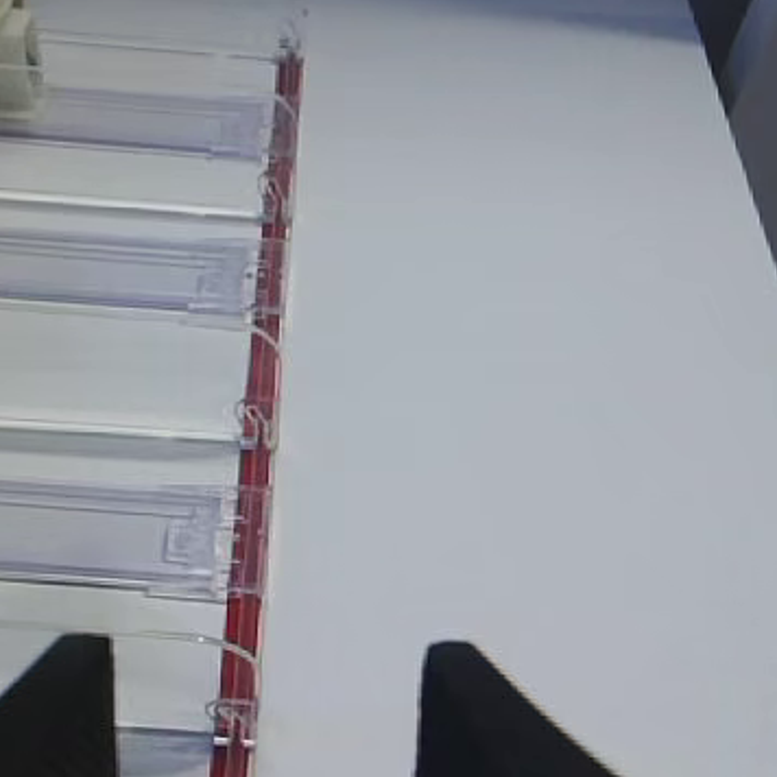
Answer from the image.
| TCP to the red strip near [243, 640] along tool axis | 6.8 in |
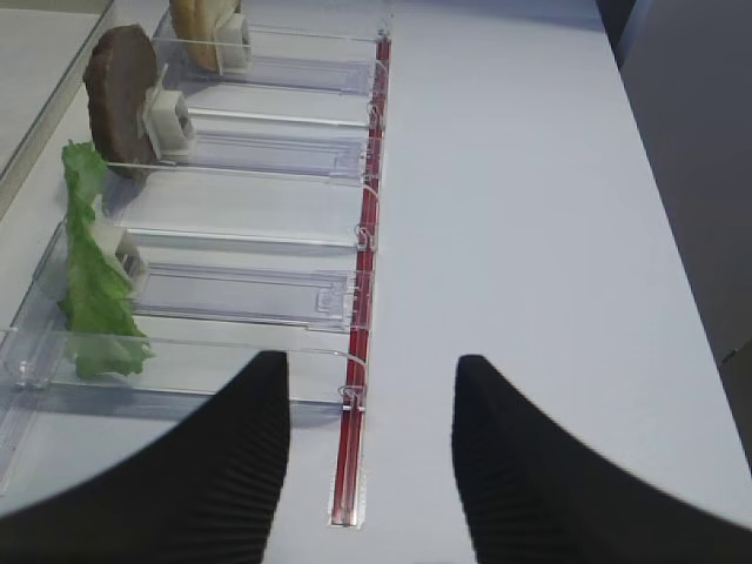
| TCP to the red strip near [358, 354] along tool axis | 6.8 in |
